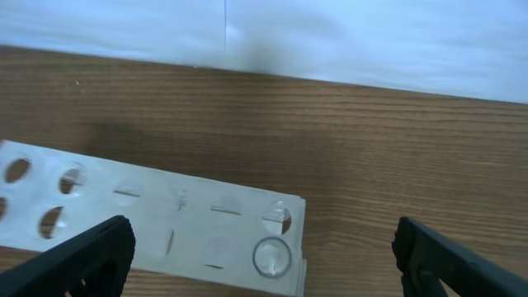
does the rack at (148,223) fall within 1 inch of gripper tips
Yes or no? no
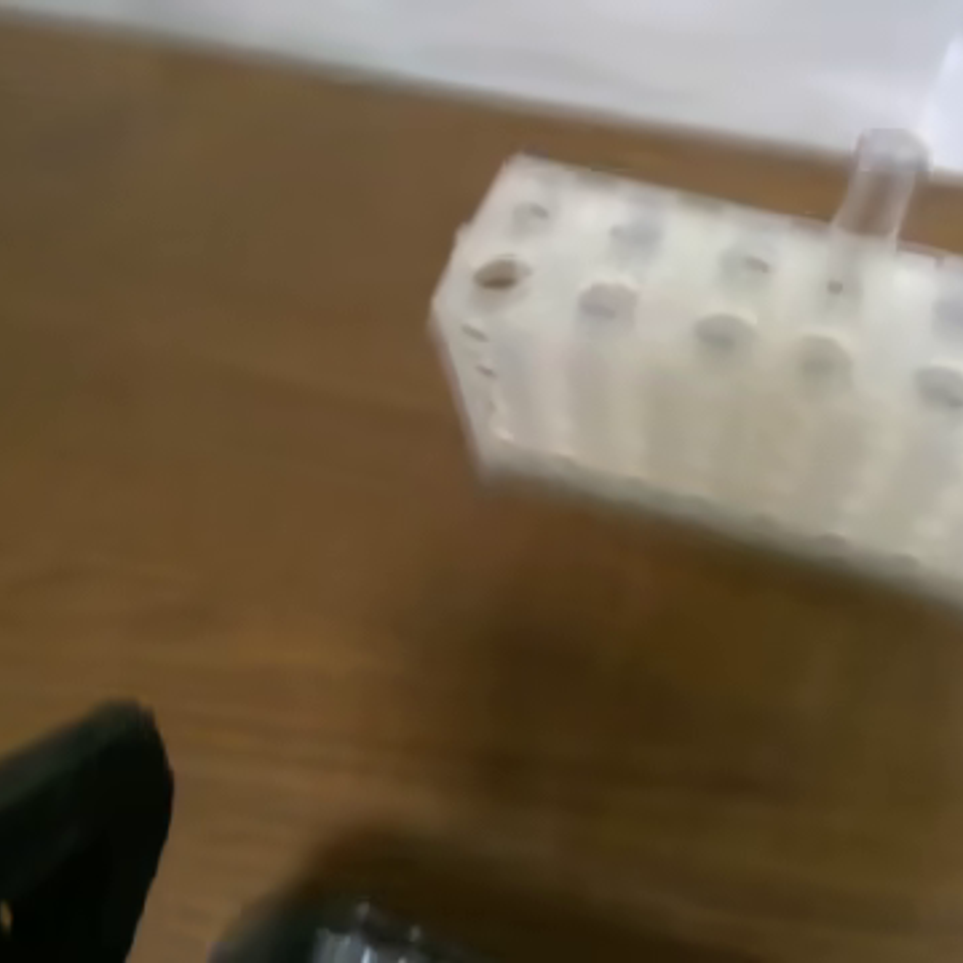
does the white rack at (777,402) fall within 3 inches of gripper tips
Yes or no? no
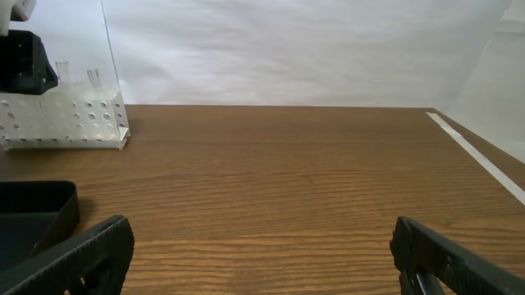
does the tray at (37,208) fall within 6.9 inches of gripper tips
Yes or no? no
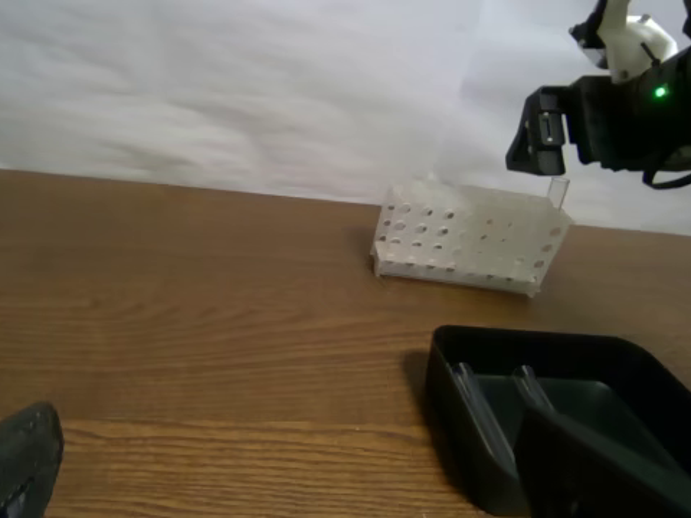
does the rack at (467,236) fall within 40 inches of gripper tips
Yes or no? yes
